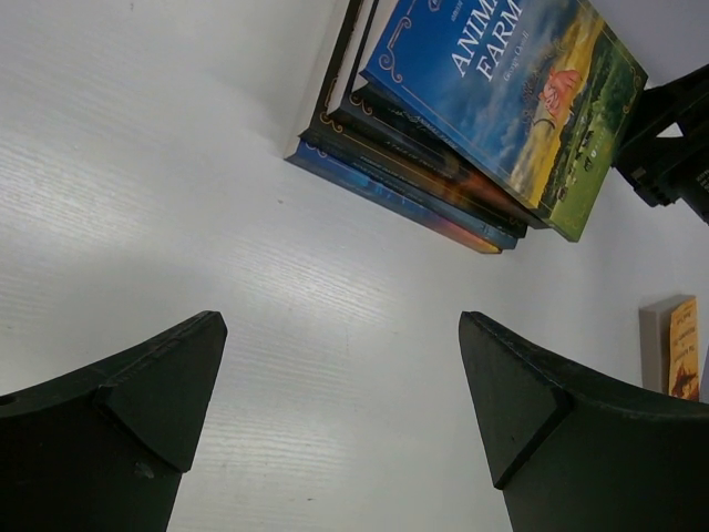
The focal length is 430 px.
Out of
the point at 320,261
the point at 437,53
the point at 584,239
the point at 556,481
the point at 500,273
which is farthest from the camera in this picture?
the point at 584,239

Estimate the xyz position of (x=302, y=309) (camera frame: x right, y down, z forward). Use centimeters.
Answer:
(-4.1, 2.8, 32.2)

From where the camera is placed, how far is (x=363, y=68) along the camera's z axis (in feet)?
0.748

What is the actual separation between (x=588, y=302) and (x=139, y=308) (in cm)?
45.8

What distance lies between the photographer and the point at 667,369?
54.0cm

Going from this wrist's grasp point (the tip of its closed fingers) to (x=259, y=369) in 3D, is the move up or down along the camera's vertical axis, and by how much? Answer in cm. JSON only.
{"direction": "down", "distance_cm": 5.3}

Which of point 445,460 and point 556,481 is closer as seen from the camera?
point 556,481

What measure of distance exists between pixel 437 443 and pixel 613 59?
33.9cm

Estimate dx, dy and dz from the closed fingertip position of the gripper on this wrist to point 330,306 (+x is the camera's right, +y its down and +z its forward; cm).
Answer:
(-1.5, 1.0, 18.4)

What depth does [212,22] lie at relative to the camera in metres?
0.282

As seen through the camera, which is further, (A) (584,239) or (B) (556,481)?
(A) (584,239)

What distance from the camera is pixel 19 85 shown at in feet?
0.772

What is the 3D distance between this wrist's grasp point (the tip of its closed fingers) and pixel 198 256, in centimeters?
17.0

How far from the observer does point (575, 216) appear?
319 millimetres

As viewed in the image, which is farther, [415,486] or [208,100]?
[415,486]

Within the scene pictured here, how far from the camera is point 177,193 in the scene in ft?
0.908

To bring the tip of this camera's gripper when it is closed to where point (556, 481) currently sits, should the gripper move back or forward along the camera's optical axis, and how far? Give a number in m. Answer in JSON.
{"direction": "back", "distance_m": 0.069}

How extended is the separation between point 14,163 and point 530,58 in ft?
1.024

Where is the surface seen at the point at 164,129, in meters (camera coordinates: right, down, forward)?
(-0.122, -0.090, 0.272)

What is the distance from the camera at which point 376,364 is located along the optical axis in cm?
35.5

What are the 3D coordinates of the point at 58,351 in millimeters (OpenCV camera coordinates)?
(-174, 46, 249)

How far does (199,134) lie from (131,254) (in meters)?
0.088

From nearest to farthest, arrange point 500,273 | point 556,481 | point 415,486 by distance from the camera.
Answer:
point 556,481
point 415,486
point 500,273

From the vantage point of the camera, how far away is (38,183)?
0.241 meters

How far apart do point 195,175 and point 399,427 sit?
0.256 meters

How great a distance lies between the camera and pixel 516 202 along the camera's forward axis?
330 mm

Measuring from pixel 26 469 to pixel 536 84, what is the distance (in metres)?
0.314
